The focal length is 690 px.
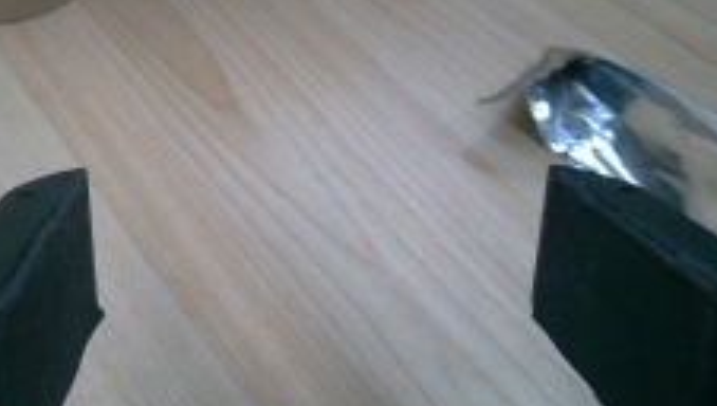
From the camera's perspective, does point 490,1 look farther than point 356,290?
Yes

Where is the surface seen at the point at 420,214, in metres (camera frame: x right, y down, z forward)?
(0.013, 0.002, 0.157)

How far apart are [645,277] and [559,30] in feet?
0.412

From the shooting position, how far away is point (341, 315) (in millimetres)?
143

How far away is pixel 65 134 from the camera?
0.523 feet

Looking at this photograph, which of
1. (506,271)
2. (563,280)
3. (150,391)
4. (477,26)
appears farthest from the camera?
(477,26)

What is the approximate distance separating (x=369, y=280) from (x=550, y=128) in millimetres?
58

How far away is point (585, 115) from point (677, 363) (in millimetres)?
98

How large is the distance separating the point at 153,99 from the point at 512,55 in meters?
0.094

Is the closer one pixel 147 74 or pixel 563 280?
pixel 563 280

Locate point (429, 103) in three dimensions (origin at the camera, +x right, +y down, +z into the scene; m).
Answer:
(0.017, -0.025, 0.175)

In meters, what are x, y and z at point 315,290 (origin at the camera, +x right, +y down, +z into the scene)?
(-0.009, 0.018, 0.145)

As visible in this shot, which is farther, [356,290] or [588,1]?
[588,1]

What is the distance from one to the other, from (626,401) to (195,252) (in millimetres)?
90

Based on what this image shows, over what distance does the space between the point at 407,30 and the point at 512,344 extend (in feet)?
0.290

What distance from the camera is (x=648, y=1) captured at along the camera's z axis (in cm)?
20.2

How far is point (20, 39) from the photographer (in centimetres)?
17.5

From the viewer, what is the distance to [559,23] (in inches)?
7.65

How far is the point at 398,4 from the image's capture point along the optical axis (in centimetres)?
19.3

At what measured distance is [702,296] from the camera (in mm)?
74

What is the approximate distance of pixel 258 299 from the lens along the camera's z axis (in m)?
0.142

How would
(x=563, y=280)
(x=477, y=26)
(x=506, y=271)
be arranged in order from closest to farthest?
(x=563, y=280) → (x=506, y=271) → (x=477, y=26)

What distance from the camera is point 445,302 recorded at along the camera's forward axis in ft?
0.481
